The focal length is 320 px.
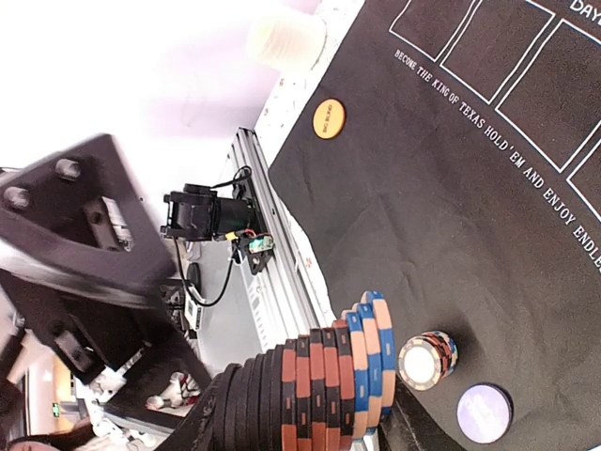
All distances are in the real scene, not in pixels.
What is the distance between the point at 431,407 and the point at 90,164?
0.283 m

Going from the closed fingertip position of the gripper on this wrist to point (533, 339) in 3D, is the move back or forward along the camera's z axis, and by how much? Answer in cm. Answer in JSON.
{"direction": "forward", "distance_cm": 7.1}

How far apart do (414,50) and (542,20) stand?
131 millimetres

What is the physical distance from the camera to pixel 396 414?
6.5 centimetres

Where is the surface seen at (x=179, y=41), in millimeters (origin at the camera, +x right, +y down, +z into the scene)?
(-214, -318, 471)

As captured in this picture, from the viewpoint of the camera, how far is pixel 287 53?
39.9 centimetres

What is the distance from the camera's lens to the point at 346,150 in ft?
1.146

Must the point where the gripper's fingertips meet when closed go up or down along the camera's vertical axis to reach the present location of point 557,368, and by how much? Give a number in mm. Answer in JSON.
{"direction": "down", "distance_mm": 40}

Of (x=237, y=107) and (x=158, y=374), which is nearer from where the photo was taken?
(x=158, y=374)

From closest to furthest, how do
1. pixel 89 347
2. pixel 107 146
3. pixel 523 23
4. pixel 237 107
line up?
pixel 107 146 → pixel 89 347 → pixel 523 23 → pixel 237 107

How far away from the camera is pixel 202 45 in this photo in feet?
1.611

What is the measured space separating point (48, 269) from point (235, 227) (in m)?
0.454

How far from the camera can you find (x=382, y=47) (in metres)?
0.300

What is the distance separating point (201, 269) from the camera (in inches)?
31.72

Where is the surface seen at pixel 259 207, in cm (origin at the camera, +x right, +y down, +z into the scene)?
(-6.9, -2.7, 51.8)

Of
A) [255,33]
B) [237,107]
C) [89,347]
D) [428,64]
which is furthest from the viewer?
[237,107]

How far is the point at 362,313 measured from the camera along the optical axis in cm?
7.9

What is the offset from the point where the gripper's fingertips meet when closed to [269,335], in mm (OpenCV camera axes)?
(-50, 118, 373)

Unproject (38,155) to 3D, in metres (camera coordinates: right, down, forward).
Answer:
(-0.568, -0.148, 0.520)

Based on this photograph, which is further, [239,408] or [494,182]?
[494,182]

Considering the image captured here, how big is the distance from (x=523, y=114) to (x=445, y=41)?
106 mm

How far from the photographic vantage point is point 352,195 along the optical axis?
0.337 meters

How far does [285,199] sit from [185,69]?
0.327 meters

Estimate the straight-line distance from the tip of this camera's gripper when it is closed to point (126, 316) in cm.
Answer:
10.8

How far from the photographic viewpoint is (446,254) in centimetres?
23.6

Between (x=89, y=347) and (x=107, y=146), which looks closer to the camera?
(x=107, y=146)

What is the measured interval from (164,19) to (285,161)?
0.331 metres
